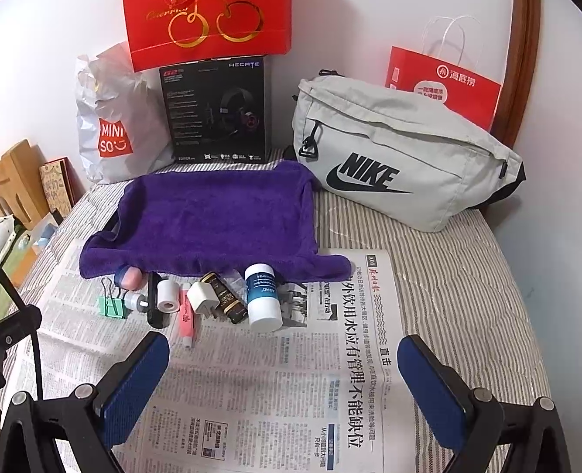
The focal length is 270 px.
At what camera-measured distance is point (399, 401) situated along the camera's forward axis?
0.742ft

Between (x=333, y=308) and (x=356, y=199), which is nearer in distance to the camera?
(x=333, y=308)

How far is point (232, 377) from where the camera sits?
0.241m

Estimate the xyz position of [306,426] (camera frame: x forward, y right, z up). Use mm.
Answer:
(211, 16, -181)

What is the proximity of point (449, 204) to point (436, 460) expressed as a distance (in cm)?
35.6

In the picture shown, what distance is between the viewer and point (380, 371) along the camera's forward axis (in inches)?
9.73

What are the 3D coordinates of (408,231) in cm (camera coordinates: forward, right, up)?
(42.7, 20.0, 1.2)

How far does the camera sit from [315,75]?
50.2cm

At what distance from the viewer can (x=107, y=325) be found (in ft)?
0.905

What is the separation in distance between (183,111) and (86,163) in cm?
28.0

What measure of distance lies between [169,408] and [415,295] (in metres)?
0.329

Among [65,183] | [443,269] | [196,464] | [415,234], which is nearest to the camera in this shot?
[196,464]

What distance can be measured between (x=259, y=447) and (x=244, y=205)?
1.183 feet

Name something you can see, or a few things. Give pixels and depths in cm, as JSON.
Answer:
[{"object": "white-and-blue bottle", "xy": [262, 296], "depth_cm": 28.7}, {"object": "striped bed", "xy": [453, 275], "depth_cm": 35.6}]

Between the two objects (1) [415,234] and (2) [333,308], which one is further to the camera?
(1) [415,234]

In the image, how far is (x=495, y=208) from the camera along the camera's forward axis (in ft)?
1.826

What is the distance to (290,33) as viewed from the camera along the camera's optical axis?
1.250 feet

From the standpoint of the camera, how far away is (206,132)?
20.30 inches
